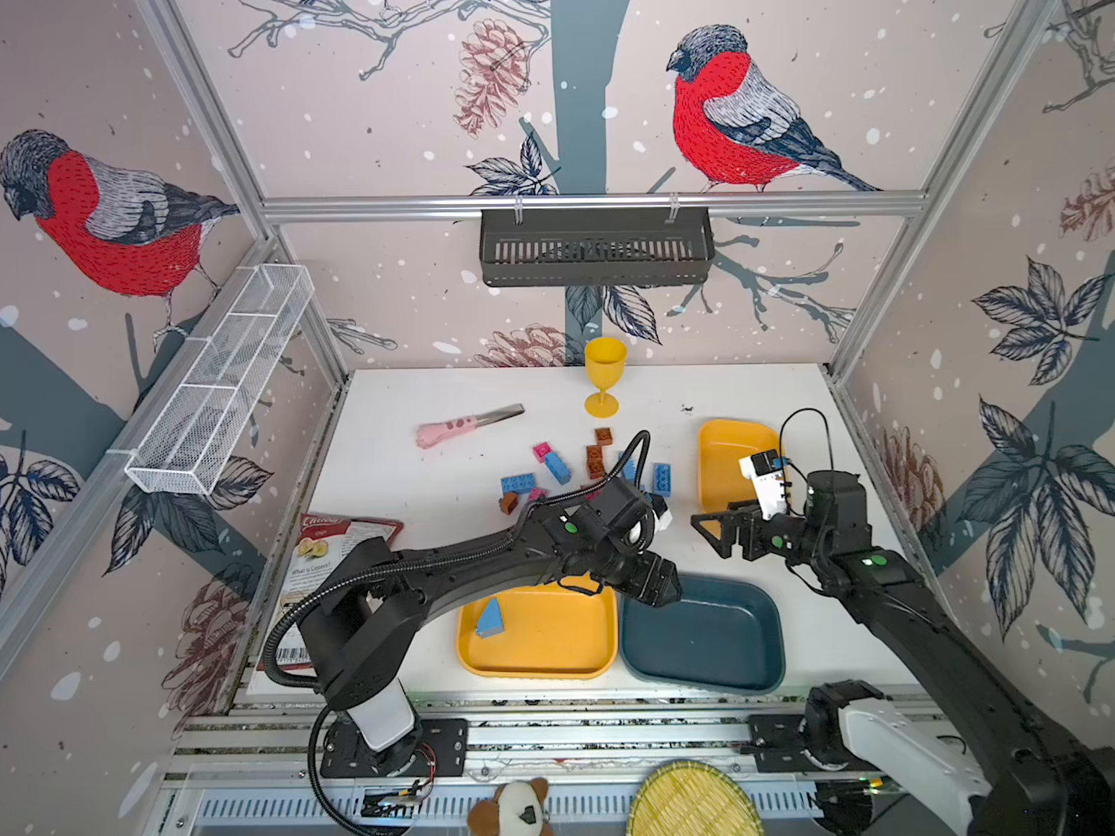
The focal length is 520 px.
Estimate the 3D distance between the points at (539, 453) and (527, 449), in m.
0.04
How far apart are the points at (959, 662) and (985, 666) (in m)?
0.02
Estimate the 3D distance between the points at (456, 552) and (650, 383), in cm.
79.6
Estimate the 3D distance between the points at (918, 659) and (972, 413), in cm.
51.5
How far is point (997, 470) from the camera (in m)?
0.81
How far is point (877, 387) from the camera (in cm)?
114.2
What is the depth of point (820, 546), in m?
0.63
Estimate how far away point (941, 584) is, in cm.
94.8
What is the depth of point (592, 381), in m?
1.11
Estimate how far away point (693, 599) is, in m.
0.88
